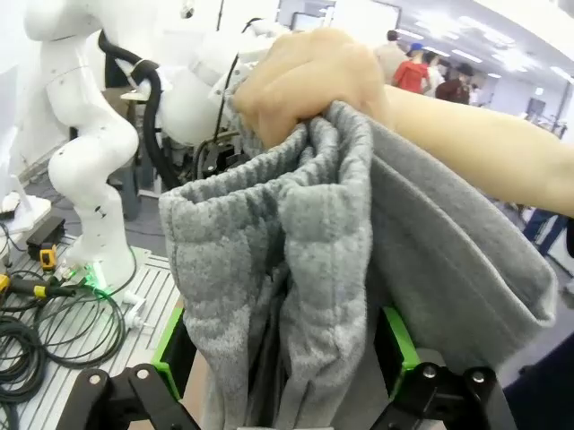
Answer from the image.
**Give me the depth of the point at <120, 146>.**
Roughly 63.5 centimeters from the viewpoint.

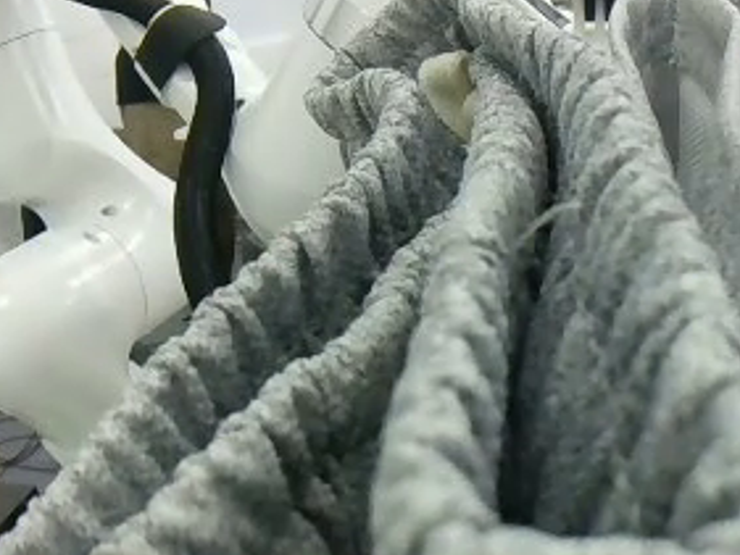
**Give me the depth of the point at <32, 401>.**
Roughly 64.1 centimeters from the viewpoint.

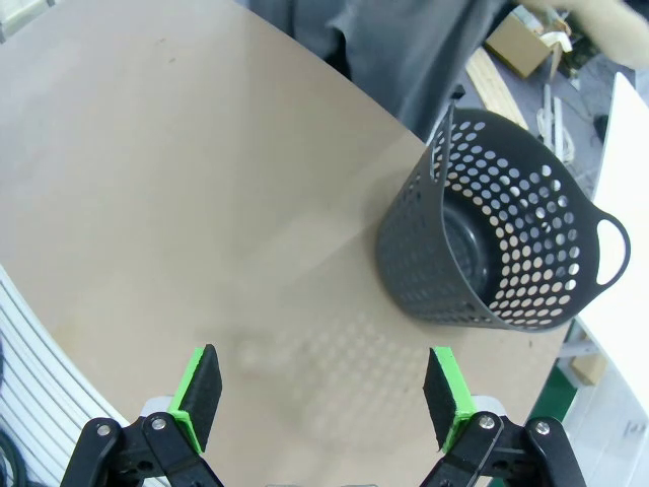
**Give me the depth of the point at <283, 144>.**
Roughly 50.4 centimeters from the viewpoint.

